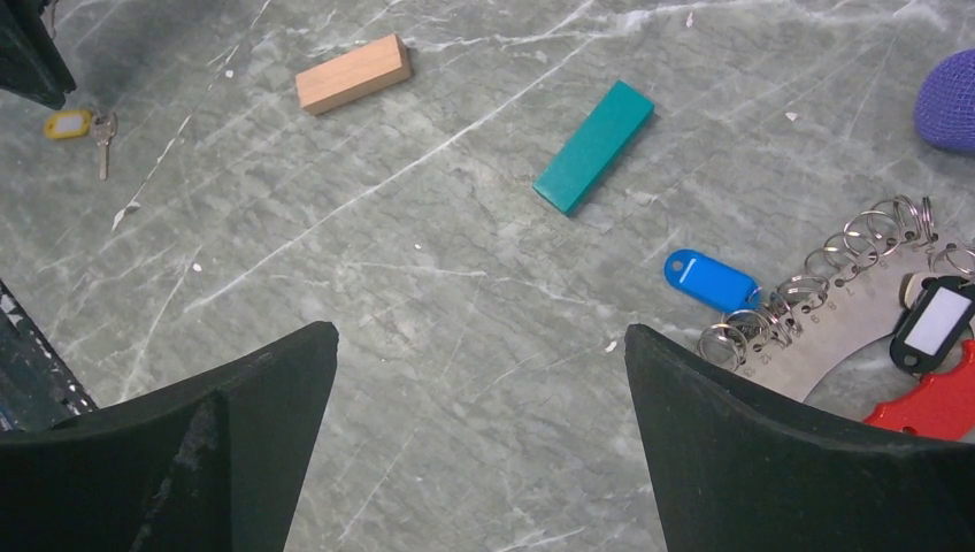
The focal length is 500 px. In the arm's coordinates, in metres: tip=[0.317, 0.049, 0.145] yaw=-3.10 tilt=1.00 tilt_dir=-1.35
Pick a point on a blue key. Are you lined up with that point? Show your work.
Blue key: pixel (701, 276)
Going straight down, the gripper lands at: (553, 332)
Error right in the picture ≈ 0.079 m
Error up in the picture ≈ 0.029 m
Picture right, in the arm's axes = (cos(yaw), sin(yaw)) = (cos(-3.10), sin(-3.10)) = (-0.999, -0.042)
Picture up, in the arm's axes = (-sin(yaw), cos(yaw)) = (0.042, -0.999)
Move = error right · picture right + error up · picture up = 0.079 · (-0.999, -0.042) + 0.029 · (0.042, -0.999) = (-0.078, -0.032) m
New position = tip + move = (0.317, 0.049) + (-0.078, -0.032) = (0.239, 0.017) m
Distance to move = √((-0.078)² + (-0.032)²) = 0.084 m
Lined up (within 0.02 m)? 0.084 ≥ 0.02, so no
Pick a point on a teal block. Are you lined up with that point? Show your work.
Teal block: pixel (611, 127)
Going straight down, the gripper lands at: (553, 332)
Error right in the picture ≈ 0.036 m
Error up in the picture ≈ 0.111 m
Picture right, in the arm's axes = (cos(yaw), sin(yaw)) = (cos(-3.10), sin(-3.10)) = (-0.999, -0.042)
Picture up, in the arm's axes = (-sin(yaw), cos(yaw)) = (0.042, -0.999)
Move = error right · picture right + error up · picture up = 0.036 · (-0.999, -0.042) + 0.111 · (0.042, -0.999) = (-0.031, -0.112) m
New position = tip + move = (0.317, 0.049) + (-0.031, -0.112) = (0.286, -0.063) m
Distance to move = √((-0.031)² + (-0.112)²) = 0.116 m
Lined up (within 0.02 m)? 0.116 ≥ 0.02, so no
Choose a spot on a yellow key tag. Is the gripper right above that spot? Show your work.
Yellow key tag: pixel (69, 123)
Going straight down, the gripper lands at: (553, 332)
Error right in the picture ≈ -0.390 m
Error up in the picture ≈ 0.165 m
Picture right, in the arm's axes = (cos(yaw), sin(yaw)) = (cos(-3.10), sin(-3.10)) = (-0.999, -0.042)
Picture up, in the arm's axes = (-sin(yaw), cos(yaw)) = (0.042, -0.999)
Move = error right · picture right + error up · picture up = -0.390 · (-0.999, -0.042) + 0.165 · (0.042, -0.999) = (0.397, -0.148) m
New position = tip + move = (0.317, 0.049) + (0.397, -0.148) = (0.714, -0.099) m
Distance to move = √(0.397² + (-0.148)²) = 0.424 m
Lined up (within 0.02 m)? 0.424 ≥ 0.02, so no
